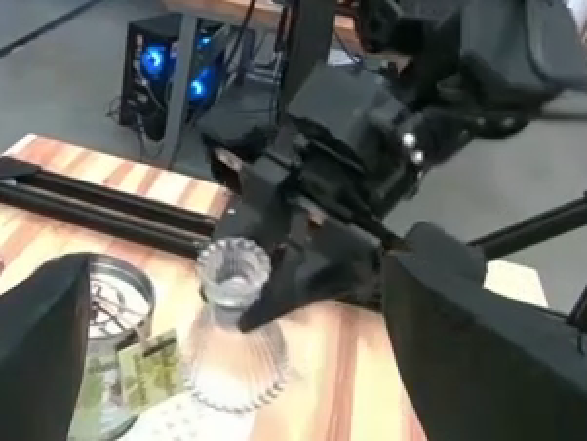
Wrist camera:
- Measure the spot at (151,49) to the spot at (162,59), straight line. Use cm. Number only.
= 6.5
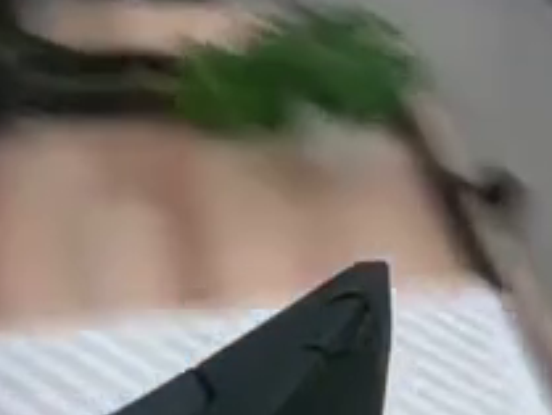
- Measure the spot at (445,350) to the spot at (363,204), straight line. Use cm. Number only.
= 30.0
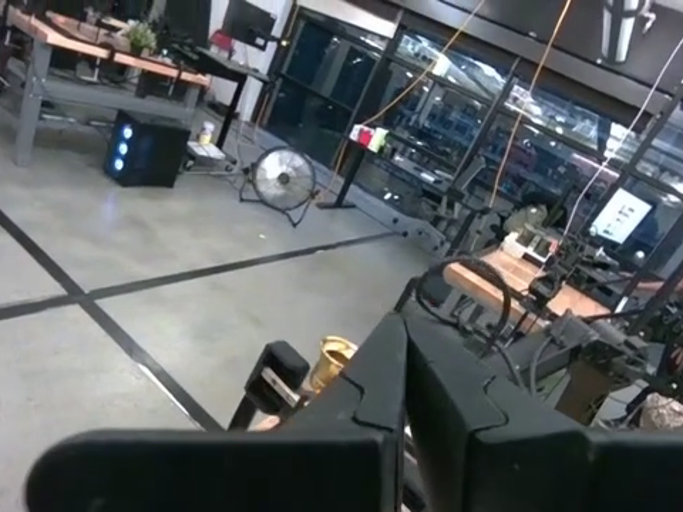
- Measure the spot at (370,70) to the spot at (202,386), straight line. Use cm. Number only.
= 412.9
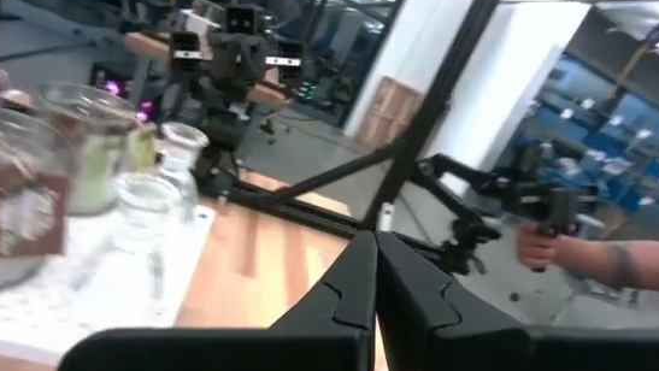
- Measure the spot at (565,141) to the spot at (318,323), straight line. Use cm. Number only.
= 487.5
